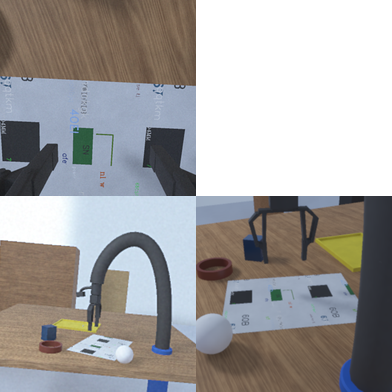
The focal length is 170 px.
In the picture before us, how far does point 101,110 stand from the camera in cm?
21.2

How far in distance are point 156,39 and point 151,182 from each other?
184 millimetres

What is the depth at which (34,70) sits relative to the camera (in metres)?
0.21

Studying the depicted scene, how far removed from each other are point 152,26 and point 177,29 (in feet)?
0.09

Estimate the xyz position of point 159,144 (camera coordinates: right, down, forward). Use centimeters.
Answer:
(8.0, 6.0, 21.7)

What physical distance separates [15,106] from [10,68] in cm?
4.6

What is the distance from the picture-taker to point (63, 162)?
0.23 m

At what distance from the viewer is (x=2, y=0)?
0.19 meters

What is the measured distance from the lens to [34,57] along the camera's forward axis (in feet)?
0.67

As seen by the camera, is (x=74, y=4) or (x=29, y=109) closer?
(x=74, y=4)

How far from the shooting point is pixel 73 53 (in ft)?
0.66

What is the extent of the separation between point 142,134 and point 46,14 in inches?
7.16

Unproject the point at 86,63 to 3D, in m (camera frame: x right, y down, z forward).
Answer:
(-0.013, -0.041, 0.202)

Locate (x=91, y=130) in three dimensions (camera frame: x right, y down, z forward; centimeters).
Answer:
(-0.8, 4.1, 21.6)

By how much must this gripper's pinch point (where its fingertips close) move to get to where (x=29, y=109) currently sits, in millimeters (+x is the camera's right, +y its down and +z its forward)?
(-89, -33, 69)

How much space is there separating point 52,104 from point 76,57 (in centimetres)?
6.5

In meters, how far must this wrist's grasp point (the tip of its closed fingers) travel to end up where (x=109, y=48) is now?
0.12

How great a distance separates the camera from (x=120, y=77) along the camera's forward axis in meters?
0.20

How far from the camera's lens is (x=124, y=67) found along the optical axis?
0.20 m

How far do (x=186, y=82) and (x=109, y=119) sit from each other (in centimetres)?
10.4

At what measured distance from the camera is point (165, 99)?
206 mm
